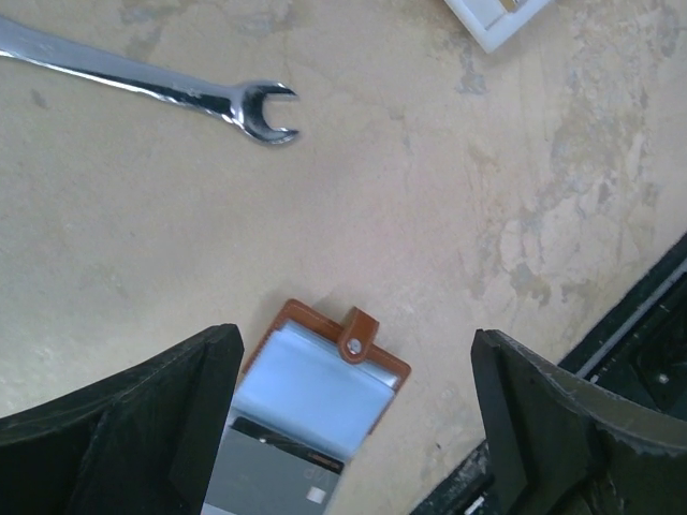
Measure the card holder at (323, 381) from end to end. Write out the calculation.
True size ≈ 9.6 cm
Edge pixels: (298, 440), (353, 307)
Size in the image = √((353 − 298)² + (440 − 307)²) = 144 px
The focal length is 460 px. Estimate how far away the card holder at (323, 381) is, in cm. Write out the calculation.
Distance from the camera = focal length × true size ÷ size in the image = 460 × 9.6 ÷ 144 = 30.7 cm
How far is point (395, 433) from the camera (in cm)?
34.9
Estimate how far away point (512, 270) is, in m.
0.395
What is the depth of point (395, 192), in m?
0.351
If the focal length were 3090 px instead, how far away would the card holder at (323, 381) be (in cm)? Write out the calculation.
Distance from the camera = focal length × true size ÷ size in the image = 3090 × 9.6 ÷ 144 = 206.0 cm
